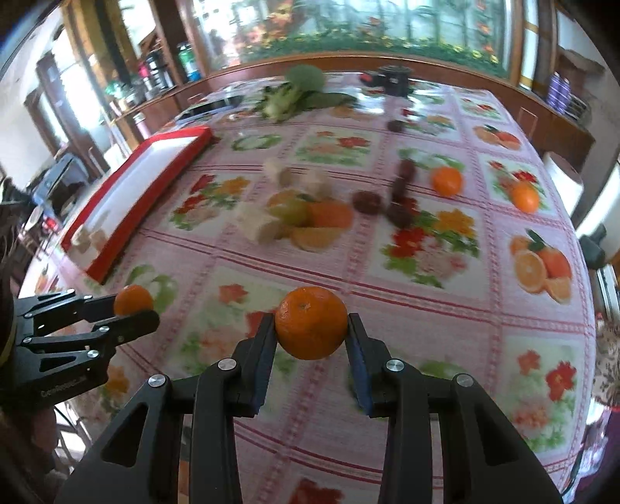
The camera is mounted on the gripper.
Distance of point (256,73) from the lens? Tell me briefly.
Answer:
In this image, the depth of point (256,73) is roughly 103.2 cm.
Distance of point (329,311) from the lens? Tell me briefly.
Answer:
In this image, the depth of point (329,311) is roughly 10.2 cm.
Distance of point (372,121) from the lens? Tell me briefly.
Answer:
In this image, the depth of point (372,121) is roughly 31.0 cm.
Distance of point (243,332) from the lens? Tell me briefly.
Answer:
In this image, the depth of point (243,332) is roughly 16.3 cm.
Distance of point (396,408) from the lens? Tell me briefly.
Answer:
In this image, the depth of point (396,408) is roughly 5.6 cm.
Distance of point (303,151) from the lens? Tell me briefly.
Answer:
In this image, the depth of point (303,151) is roughly 27.8 cm.
